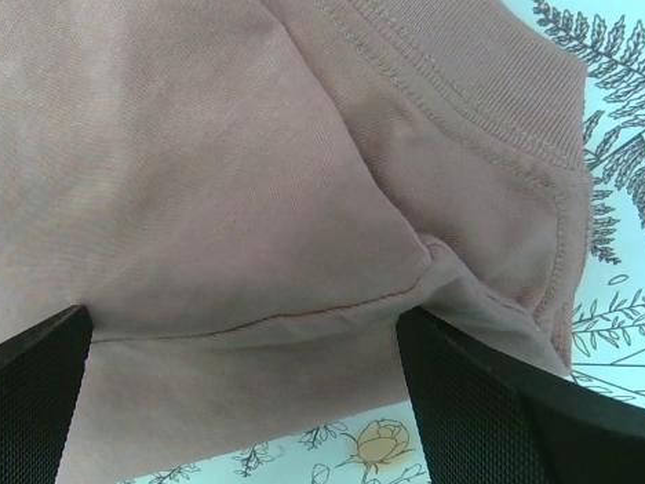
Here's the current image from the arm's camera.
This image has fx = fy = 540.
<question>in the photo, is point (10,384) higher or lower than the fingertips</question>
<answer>Lower.</answer>
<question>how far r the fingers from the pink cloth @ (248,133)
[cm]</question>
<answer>5.1 centimeters.</answer>
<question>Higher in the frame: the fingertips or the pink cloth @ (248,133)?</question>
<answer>The pink cloth @ (248,133).</answer>
